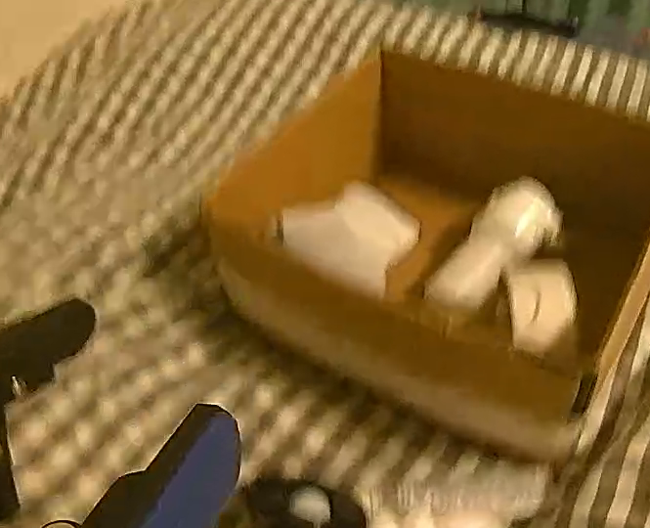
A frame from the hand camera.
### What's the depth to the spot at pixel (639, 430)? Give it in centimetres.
Measured from the camera, the spot at pixel (639, 430) is 27.0 cm away.

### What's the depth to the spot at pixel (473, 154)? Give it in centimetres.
The camera is separated from the spot at pixel (473, 154) by 40.8 cm.

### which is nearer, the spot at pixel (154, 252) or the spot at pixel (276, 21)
Checking the spot at pixel (154, 252) against the spot at pixel (276, 21), the one with less depth is the spot at pixel (154, 252).

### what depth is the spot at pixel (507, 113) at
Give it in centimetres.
Along the camera's viewing axis, the spot at pixel (507, 113) is 37.1 cm out.

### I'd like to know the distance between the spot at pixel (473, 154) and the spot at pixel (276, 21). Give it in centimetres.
The distance of the spot at pixel (473, 154) from the spot at pixel (276, 21) is about 22.6 cm.

